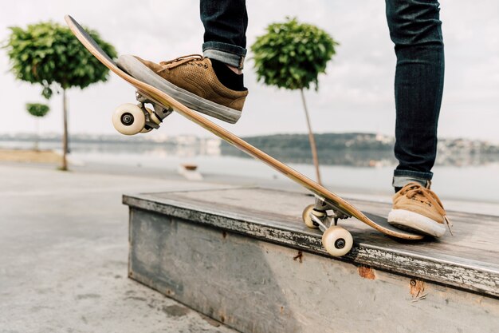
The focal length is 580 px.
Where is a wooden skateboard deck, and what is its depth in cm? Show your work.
Position in the image: (237, 140)
Opposite edges: (68, 25), (418, 239)
Span in pixels = sqrt((418 - 68)**2 + (239 - 25)**2) = 410 px
Real span ~ 74.9 cm
Distance from the camera = focal length * real span / span in pixels = 580 * 74.9 / 410 = 106.0 cm
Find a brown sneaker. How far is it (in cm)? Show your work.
Position in the image: (189, 85)
Opposite edges: (120, 56), (241, 107)
Span in pixels = sqrt((241 - 120)**2 + (107 - 56)**2) = 131 px
Real span ~ 24.8 cm
Distance from the camera = focal length * real span / span in pixels = 580 * 24.8 / 131 = 109.8 cm
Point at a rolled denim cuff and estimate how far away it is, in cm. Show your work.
Position in the image: (225, 53)
Opposite edges: (202, 46), (243, 58)
Span in pixels = sqrt((243 - 202)**2 + (58 - 46)**2) = 43 px
Real span ~ 8.2 cm
Distance from the camera = focal length * real span / span in pixels = 580 * 8.2 / 43 = 110.6 cm
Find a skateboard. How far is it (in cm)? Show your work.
Position in the image: (166, 105)
Opposite edges: (64, 18), (418, 239)
Span in pixels = sqrt((418 - 64)**2 + (239 - 18)**2) = 417 px
Real span ~ 77.0 cm
Distance from the camera = focal length * real span / span in pixels = 580 * 77.0 / 417 = 107.1 cm
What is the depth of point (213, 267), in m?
1.301
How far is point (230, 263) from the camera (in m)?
1.254
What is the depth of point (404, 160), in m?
1.143
